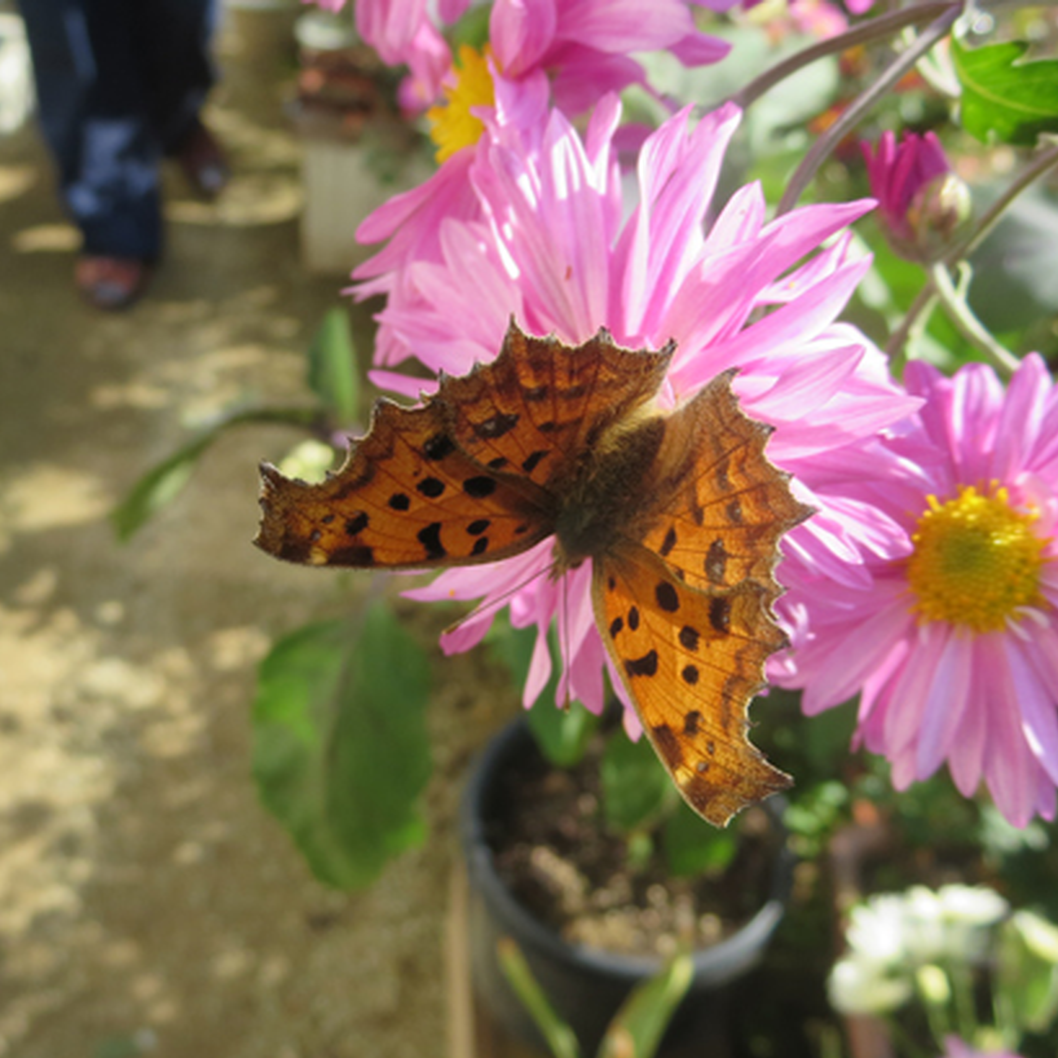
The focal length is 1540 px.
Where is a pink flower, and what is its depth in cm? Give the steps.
Location: (642, 301)
Edges: (477, 146), (865, 580)
Size in pixels = √((865 − 477)² + (580 − 146)²) = 582 px
True size ≈ 5.9 cm
Depth = focal length × true size / size in pixels = 1540 × 5.9 / 582 = 15.6 cm
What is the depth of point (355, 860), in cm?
23.6
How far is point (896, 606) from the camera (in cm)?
18.1
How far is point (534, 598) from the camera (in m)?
0.167
